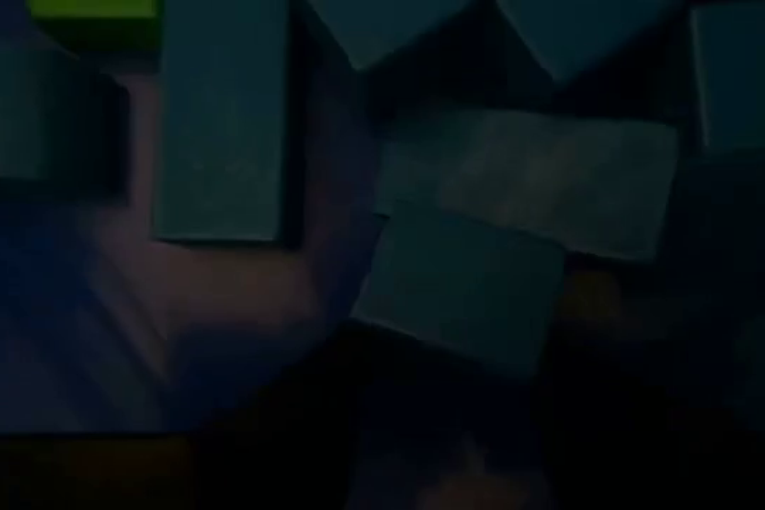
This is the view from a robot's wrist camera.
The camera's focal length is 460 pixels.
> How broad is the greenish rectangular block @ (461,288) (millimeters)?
34 millimeters
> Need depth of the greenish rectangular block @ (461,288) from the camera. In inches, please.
3.3 inches
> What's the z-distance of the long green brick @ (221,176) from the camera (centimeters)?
9.2 centimeters
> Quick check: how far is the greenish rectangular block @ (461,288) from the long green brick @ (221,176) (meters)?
0.053 meters
